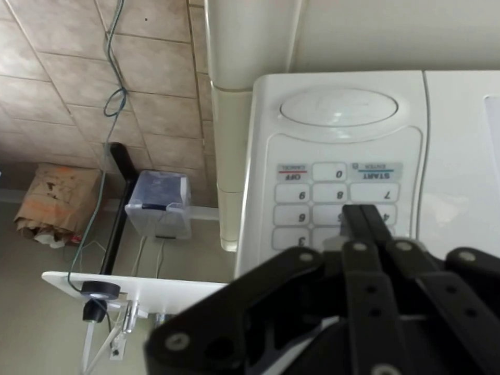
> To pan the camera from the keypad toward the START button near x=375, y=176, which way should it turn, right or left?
Right
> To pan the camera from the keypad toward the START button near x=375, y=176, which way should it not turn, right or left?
Left
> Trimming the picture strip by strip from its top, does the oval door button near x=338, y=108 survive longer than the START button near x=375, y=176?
No
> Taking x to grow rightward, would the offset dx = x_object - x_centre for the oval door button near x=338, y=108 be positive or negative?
Positive
